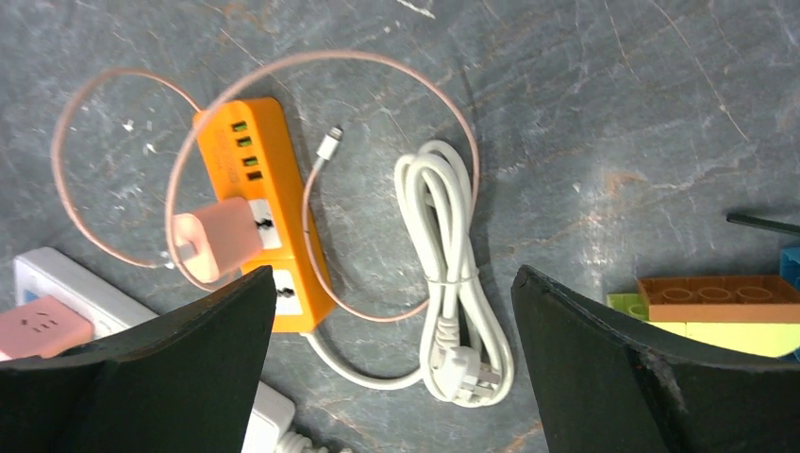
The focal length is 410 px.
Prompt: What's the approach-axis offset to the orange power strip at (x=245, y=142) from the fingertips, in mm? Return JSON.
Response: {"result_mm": 123}

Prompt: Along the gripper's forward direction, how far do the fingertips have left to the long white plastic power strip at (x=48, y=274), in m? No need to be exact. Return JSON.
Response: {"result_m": 0.12}

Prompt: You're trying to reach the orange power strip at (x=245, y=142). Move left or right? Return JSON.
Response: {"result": "left"}

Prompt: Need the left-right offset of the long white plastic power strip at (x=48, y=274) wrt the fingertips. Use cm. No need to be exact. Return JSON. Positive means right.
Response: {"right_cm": -32}

